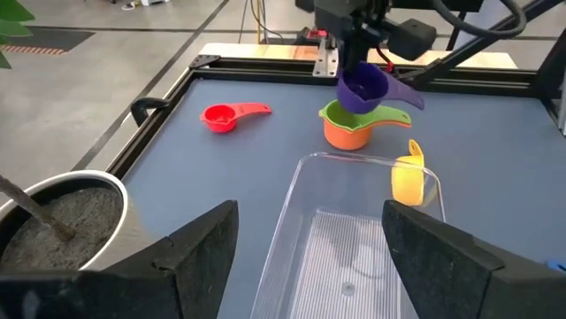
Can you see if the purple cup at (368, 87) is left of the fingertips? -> no
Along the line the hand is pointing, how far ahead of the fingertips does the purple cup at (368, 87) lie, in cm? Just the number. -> 32.7
